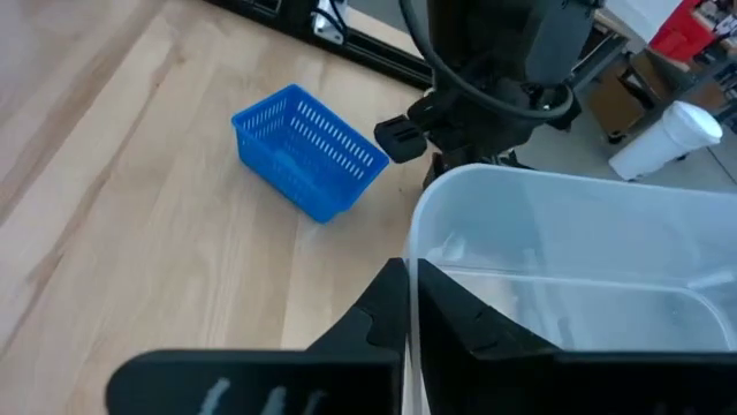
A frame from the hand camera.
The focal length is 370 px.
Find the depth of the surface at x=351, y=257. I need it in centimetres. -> Approximately 41.5 centimetres
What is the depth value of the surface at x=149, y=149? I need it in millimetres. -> Approximately 382 millimetres
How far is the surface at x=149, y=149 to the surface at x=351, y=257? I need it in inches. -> Approximately 9.4 inches
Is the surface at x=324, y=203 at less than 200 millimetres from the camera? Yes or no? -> No
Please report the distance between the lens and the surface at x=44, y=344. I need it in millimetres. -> Approximately 262 millimetres
